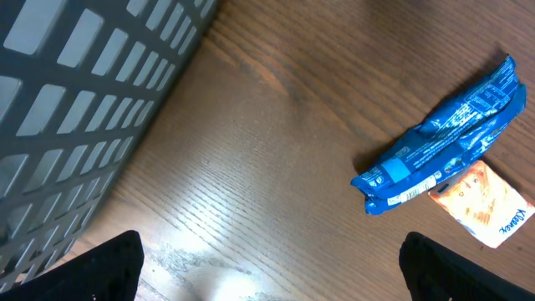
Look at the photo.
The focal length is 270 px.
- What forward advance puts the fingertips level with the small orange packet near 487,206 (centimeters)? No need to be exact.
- 13 centimeters ahead.
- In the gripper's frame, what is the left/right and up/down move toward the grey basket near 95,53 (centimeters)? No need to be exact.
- It's 8 centimeters left and 6 centimeters up.
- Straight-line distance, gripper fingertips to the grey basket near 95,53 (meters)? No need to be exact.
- Around 0.12 meters, I'd say.
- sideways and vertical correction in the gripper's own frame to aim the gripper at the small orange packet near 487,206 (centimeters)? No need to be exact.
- It's 20 centimeters right and 8 centimeters down.
